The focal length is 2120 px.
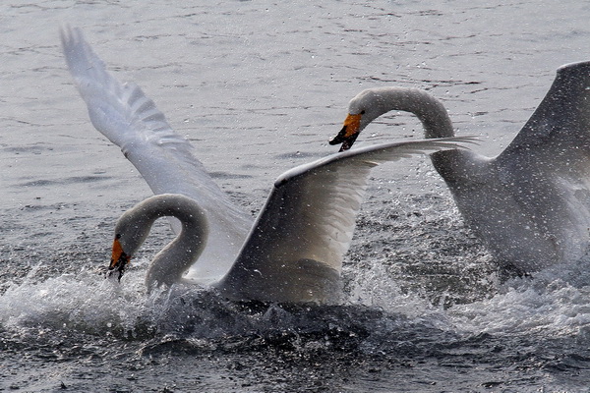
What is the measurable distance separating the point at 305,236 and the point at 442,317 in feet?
2.96

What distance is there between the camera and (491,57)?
82.0 feet

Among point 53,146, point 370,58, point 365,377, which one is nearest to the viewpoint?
point 365,377

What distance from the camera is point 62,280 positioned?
13.1 m

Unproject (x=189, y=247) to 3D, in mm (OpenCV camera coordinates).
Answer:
(-607, 291, 12148)

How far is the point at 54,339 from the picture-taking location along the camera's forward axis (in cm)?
1145

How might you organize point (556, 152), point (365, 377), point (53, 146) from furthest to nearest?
1. point (53, 146)
2. point (556, 152)
3. point (365, 377)

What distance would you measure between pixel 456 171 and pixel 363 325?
1988 millimetres

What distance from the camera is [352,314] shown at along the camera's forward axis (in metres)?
11.8

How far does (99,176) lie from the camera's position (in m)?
18.5

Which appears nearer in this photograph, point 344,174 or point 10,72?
point 344,174

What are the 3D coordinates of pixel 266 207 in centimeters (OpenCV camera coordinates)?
(-14, 6, 1052)

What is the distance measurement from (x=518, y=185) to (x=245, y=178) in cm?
523

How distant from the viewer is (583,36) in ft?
84.7

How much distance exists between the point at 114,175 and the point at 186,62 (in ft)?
23.9

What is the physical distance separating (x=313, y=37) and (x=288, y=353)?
54.2 feet

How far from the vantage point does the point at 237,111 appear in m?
22.1

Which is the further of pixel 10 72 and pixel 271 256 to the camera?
pixel 10 72

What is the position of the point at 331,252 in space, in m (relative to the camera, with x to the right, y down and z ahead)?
(0.21, 0.31, 11.79)

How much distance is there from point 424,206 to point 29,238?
3.11 metres

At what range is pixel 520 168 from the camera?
519 inches

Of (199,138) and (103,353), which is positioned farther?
(199,138)

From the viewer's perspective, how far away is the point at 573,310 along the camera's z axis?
11508 millimetres
